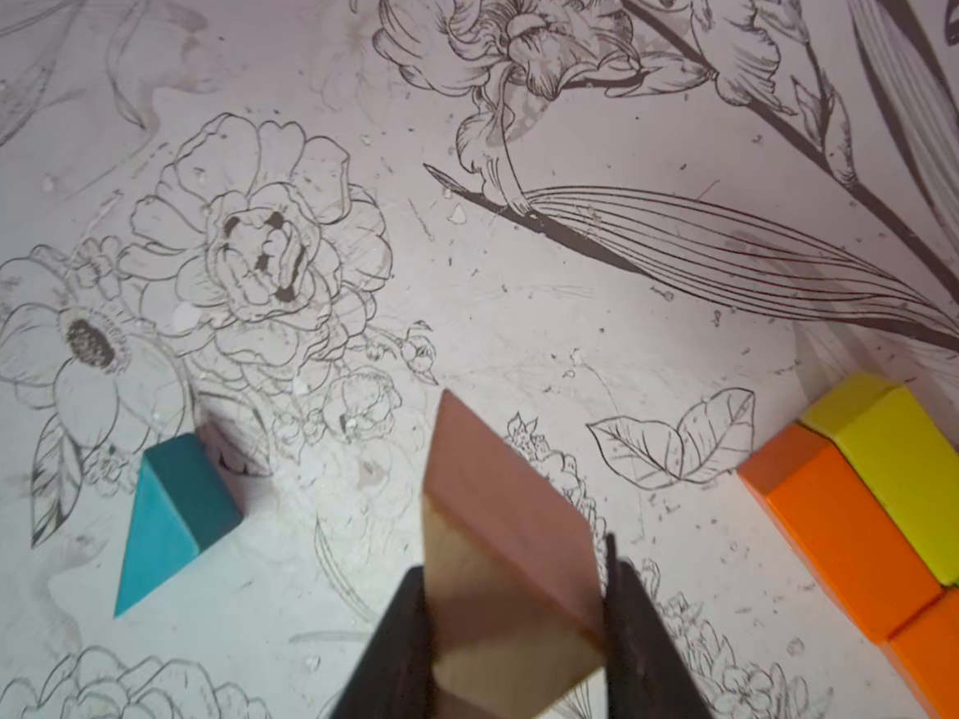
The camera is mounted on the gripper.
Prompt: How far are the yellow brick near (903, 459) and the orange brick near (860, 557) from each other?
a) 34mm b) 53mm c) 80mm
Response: a

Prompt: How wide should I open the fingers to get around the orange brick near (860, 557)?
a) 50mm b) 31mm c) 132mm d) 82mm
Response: b

